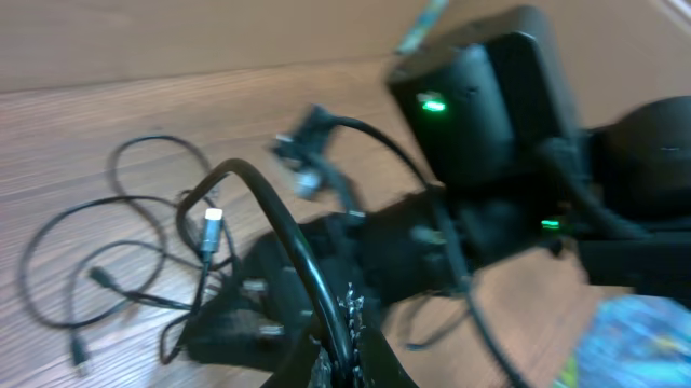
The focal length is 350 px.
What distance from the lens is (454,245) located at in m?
0.181

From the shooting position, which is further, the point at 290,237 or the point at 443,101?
the point at 443,101

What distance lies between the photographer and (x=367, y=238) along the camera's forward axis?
19.4 cm

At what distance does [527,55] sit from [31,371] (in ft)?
1.648

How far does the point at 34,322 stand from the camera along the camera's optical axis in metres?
0.371

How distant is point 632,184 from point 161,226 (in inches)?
19.80

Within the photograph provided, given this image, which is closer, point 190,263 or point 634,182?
point 634,182

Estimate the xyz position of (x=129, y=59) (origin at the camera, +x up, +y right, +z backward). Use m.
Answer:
(0.213, -0.343, -0.547)

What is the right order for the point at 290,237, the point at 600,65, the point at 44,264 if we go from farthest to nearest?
the point at 600,65 → the point at 44,264 → the point at 290,237

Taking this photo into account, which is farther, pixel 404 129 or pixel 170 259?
pixel 404 129

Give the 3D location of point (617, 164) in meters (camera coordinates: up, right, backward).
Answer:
(0.014, 0.122, -0.156)

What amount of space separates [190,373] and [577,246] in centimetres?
42.4

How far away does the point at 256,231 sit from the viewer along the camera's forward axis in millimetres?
534

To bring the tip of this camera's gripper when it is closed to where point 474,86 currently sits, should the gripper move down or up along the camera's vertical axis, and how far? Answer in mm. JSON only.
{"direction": "up", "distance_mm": 79}

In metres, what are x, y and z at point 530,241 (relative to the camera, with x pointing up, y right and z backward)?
(-0.024, 0.095, -0.180)

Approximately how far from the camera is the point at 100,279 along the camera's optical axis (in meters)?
0.417

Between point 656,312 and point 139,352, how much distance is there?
1.072 meters

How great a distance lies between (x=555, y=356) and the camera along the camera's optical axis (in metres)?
0.663

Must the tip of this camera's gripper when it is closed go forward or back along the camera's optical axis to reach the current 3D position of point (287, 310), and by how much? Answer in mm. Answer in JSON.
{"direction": "forward", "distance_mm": 61}

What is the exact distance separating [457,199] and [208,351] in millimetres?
149

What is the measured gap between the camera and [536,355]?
64.4 centimetres

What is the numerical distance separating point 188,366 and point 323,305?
0.416 metres

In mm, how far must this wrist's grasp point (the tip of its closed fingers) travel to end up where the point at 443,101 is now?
102

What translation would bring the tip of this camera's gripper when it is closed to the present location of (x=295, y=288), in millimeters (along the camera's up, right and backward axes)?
(-8, -22, -62)

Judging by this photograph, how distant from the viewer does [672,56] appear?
0.615 m

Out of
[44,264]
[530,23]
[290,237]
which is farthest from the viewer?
[44,264]

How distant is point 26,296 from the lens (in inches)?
14.95
